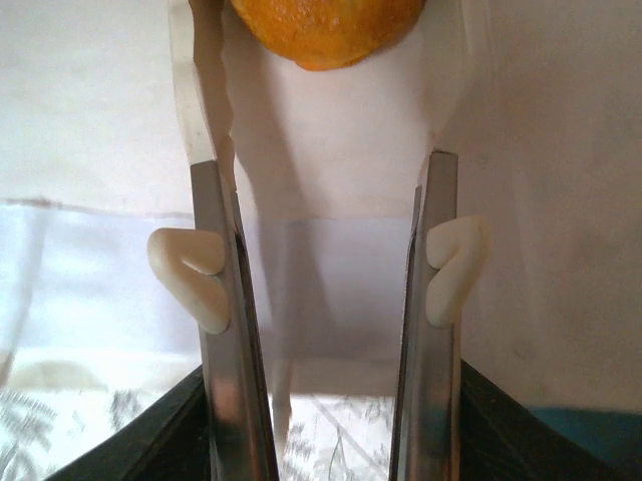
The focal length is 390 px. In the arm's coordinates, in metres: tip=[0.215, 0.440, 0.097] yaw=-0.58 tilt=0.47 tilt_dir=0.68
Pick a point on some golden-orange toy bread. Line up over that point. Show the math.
Golden-orange toy bread: at (326, 28)
Going straight down, the gripper lands at: (299, 309)
Offset right in the picture ≈ 0.009 m
Offset up in the picture ≈ 0.111 m
Picture right, in the arm's axes = (cos(yaw), sin(yaw)) = (cos(-0.58), sin(-0.58)) = (0.836, -0.548)
Picture up, in the arm's axes = (-sin(yaw), cos(yaw)) = (0.548, 0.836)
Move = offset right × picture right + offset up × picture up = 0.009 × (0.836, -0.548) + 0.111 × (0.548, 0.836) = (0.068, 0.088) m
Goal = tip + move = (0.215, 0.440) + (0.068, 0.088) = (0.283, 0.528) m
Distance to move = √(0.068² + 0.088²) = 0.111 m
Lined up before moving (within 0.02 m)? 0.111 ≥ 0.02, so no
